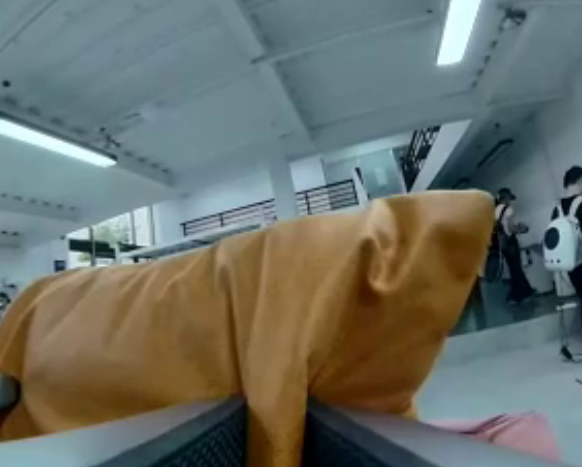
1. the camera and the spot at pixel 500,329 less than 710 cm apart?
yes
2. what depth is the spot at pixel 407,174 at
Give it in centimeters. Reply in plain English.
In this image, the depth of the spot at pixel 407,174 is roughly 582.0 cm.
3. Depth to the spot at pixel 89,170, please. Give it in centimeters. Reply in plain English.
From the viewpoint of this photo, the spot at pixel 89,170 is 320.8 cm away.
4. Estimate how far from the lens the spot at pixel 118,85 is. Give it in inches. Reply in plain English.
Along the camera's viewing axis, the spot at pixel 118,85 is 82.9 in out.
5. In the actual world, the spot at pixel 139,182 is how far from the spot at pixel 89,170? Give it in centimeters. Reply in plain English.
Measured in 3D, the distance from the spot at pixel 139,182 to the spot at pixel 89,170 is 67.4 cm.
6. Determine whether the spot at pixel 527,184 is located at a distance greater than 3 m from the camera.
yes
